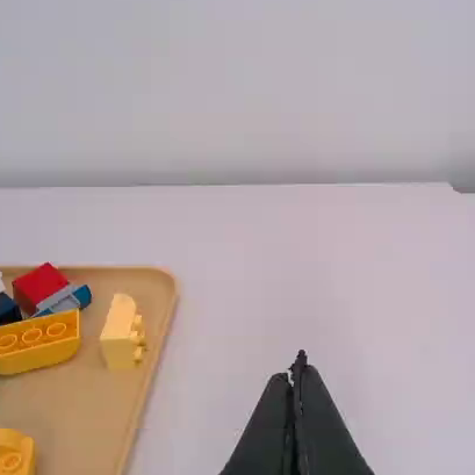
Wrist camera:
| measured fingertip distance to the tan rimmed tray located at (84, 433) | 10 inches. |
